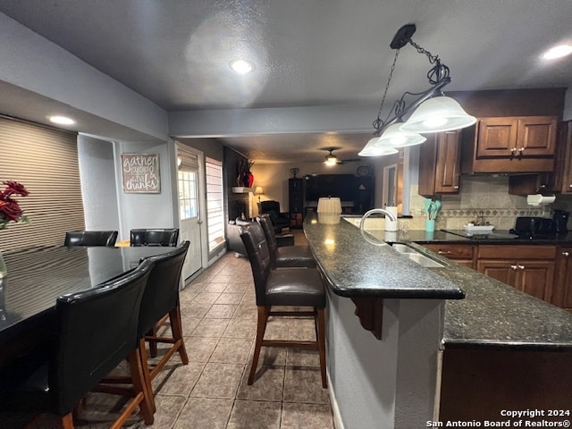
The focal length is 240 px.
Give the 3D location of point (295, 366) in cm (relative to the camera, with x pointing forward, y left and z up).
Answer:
(191, -8, -122)

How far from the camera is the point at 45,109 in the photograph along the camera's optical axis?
6.31 ft

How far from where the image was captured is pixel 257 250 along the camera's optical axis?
1620 millimetres

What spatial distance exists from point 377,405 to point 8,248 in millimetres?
3195

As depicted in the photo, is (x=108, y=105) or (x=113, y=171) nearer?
(x=108, y=105)

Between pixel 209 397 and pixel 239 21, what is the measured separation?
2444 mm

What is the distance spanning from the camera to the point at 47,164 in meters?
2.56

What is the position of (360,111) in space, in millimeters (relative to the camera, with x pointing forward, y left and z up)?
(2914, -912, 1261)

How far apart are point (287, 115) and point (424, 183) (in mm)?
1852

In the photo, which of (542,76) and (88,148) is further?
(88,148)

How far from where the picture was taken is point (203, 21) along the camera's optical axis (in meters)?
1.46

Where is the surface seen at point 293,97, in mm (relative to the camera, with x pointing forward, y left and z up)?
(2668, -85, 1305)

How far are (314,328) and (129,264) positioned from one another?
175 centimetres

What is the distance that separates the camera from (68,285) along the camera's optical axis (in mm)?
1265

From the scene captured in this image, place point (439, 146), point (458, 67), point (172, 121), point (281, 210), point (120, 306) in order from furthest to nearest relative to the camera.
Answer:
1. point (281, 210)
2. point (172, 121)
3. point (439, 146)
4. point (458, 67)
5. point (120, 306)

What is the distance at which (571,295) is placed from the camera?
7.66 feet

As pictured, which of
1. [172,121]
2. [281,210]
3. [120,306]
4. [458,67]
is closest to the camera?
[120,306]

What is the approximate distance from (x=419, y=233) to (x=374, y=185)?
17.7 ft

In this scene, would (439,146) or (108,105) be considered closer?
(108,105)

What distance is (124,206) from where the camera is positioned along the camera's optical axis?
3270mm

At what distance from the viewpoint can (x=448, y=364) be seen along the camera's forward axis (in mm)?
744

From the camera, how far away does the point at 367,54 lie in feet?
5.99

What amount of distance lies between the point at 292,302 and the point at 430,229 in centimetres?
215
